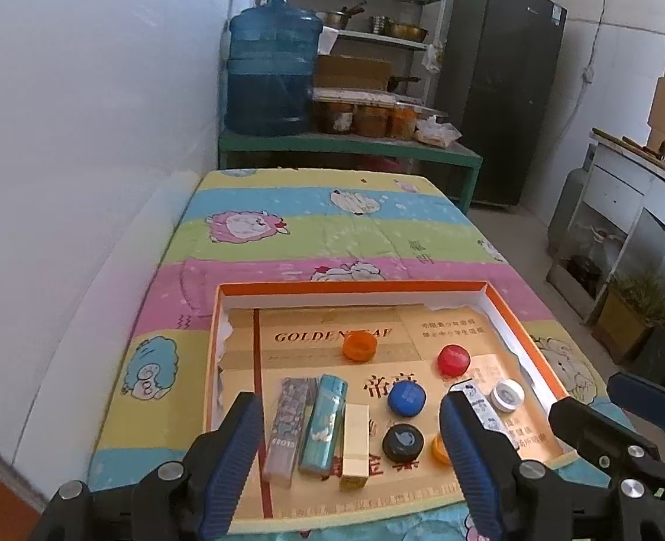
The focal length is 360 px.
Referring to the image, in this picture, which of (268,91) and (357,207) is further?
(268,91)

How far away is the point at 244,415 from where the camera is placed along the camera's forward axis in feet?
0.331

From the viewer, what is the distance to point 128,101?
0.986ft

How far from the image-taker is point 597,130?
1.086 m

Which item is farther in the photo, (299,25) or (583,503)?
(299,25)

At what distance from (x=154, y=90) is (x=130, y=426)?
379 millimetres

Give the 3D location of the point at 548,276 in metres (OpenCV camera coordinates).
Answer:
(1.011, 0.010, 1.496)

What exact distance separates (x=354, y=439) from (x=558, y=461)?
0.539ft

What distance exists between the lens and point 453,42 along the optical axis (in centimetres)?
179.0

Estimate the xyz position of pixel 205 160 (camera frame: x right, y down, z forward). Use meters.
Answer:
(-0.285, -0.248, 0.754)

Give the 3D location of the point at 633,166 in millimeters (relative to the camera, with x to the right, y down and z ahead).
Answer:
(1092, -420, 957)

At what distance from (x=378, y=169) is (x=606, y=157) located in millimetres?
997

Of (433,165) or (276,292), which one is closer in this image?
(276,292)

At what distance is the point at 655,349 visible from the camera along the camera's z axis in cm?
88.2

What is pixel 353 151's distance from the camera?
1022mm

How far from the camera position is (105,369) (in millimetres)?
262

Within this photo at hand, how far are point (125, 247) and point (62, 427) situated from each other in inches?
7.76

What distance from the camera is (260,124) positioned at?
96.4 centimetres

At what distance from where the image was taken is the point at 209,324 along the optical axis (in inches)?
13.43

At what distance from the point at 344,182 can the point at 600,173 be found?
116.5 cm

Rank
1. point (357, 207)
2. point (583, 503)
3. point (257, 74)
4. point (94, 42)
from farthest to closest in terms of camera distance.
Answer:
point (257, 74) → point (357, 207) → point (94, 42) → point (583, 503)

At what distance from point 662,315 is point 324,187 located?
1303 mm

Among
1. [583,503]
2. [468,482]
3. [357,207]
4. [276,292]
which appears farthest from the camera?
[357,207]
